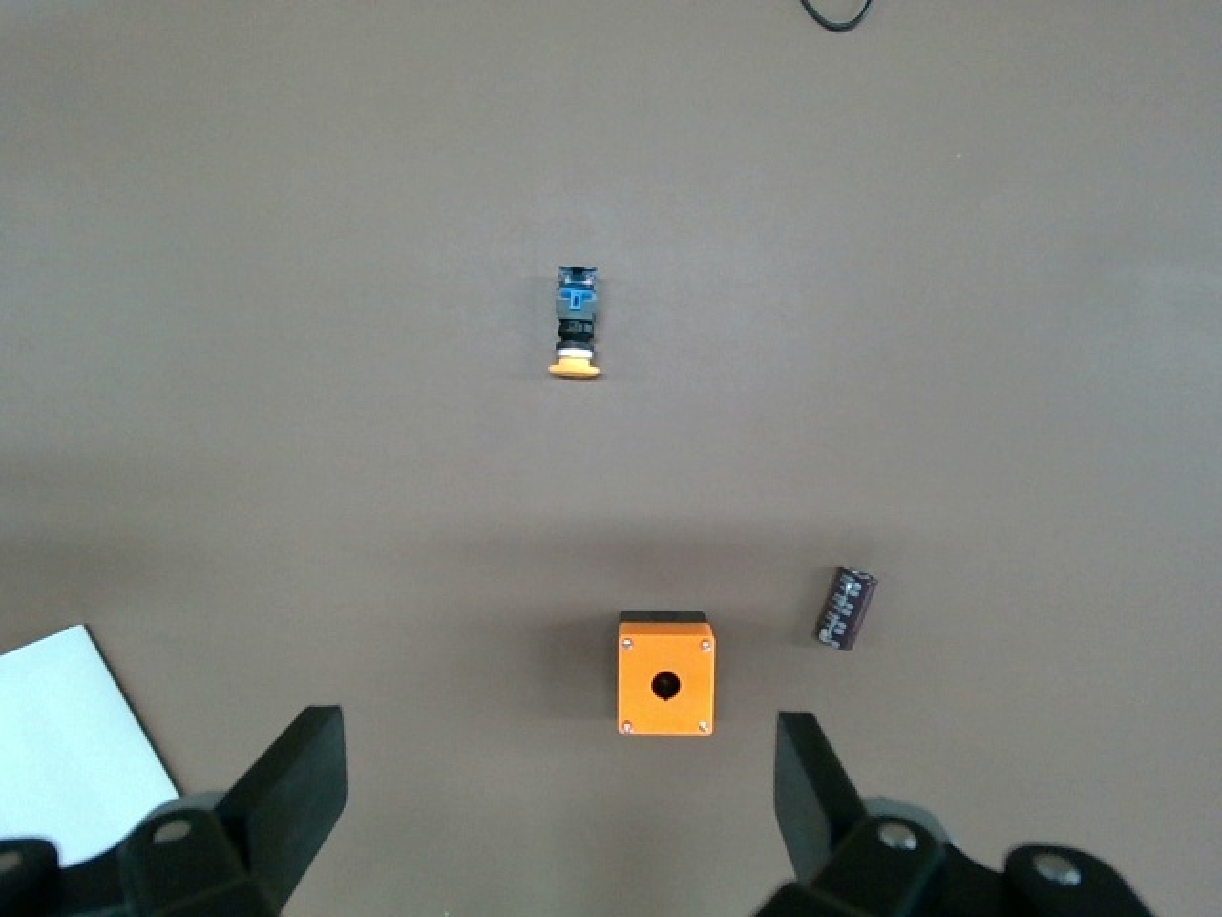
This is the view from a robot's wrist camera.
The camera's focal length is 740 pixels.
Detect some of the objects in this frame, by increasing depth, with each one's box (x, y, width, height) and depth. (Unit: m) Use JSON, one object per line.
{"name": "orange box", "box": [617, 611, 99, 125], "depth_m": 0.556}
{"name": "black cylindrical capacitor", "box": [813, 567, 65, 83], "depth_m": 0.587}

